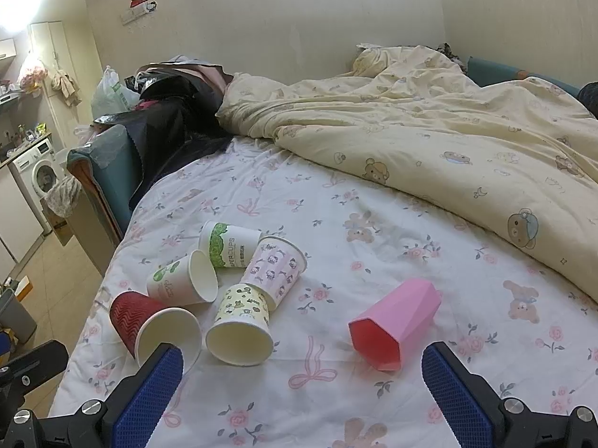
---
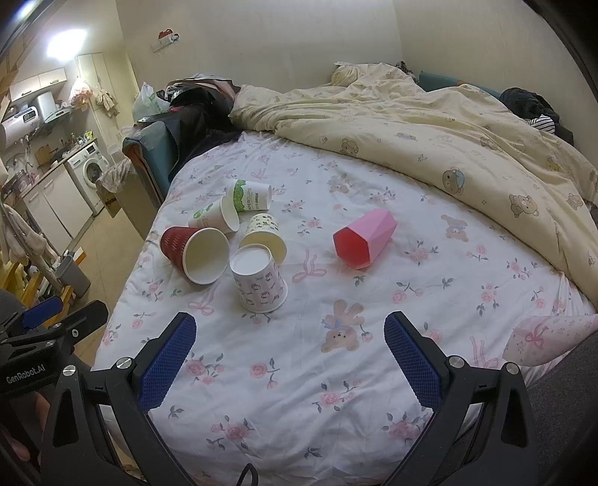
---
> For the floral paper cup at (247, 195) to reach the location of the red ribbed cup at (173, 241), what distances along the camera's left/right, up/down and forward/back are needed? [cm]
10.4 cm left, then 9.4 cm down, then 10.2 cm back
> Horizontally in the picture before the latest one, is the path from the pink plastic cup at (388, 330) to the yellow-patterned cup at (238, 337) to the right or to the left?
left
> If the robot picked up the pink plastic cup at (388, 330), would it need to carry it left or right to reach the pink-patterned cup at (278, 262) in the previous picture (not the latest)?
left
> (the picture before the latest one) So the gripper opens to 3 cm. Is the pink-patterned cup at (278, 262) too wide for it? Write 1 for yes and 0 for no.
1
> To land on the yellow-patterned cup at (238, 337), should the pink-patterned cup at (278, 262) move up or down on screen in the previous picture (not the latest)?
down
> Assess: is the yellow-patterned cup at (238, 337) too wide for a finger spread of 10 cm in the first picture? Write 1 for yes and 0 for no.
0
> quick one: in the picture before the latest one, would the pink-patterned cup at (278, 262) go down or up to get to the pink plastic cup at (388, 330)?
down
